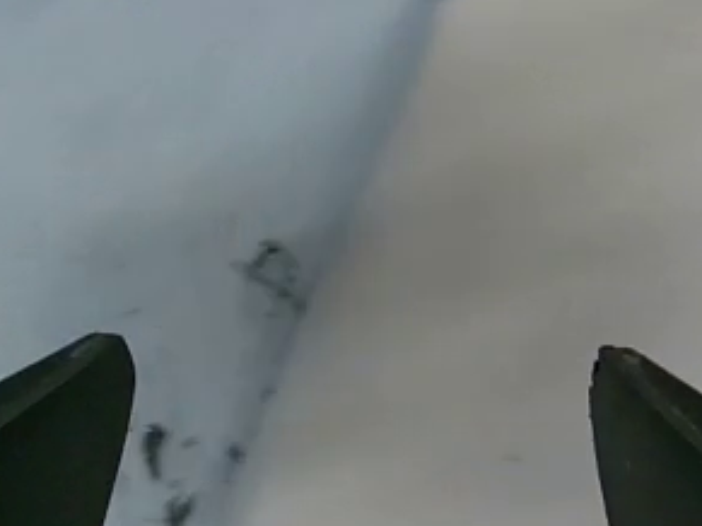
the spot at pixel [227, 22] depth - 15.0 inches
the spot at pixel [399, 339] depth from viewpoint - 16.1 inches
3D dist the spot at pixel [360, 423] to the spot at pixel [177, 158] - 5.4 inches
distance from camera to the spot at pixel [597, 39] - 16.0 inches
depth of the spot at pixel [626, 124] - 16.2 inches
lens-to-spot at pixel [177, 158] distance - 14.9 inches
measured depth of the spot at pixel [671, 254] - 16.4 inches
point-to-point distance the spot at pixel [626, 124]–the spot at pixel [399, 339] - 5.4 inches
